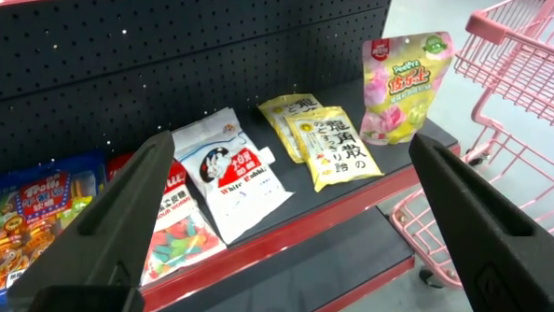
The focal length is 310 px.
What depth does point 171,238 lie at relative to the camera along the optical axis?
451mm

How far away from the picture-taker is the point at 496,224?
0.083 metres

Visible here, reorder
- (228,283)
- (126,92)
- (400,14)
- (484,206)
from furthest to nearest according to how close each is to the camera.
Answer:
(400,14) → (228,283) → (126,92) → (484,206)

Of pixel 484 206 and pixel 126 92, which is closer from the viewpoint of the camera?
pixel 484 206

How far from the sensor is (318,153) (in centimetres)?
56.5

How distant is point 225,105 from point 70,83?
28.0 cm

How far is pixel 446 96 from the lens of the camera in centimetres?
155.6

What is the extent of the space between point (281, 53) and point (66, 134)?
1.423 feet

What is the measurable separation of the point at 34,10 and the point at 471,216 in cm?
54.9

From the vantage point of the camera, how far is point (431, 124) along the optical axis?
2.184 feet

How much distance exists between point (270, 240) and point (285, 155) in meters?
0.173

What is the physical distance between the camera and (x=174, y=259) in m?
0.441

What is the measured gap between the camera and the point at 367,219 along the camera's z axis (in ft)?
3.173

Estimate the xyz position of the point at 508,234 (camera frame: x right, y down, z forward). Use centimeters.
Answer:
(6.2, 2.1, 8.2)

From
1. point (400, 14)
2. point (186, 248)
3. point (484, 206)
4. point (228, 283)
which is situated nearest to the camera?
point (484, 206)

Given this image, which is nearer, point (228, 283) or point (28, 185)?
point (28, 185)

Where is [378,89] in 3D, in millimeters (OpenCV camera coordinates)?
(179, -118, 544)

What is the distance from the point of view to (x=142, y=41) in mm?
495

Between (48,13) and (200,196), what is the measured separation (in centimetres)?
34.1

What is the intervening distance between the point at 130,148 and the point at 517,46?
28.46 inches

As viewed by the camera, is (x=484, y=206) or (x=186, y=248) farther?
(x=186, y=248)

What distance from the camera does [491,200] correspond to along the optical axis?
90 mm

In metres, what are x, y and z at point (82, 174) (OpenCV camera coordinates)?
(-0.338, 0.032, 0.517)
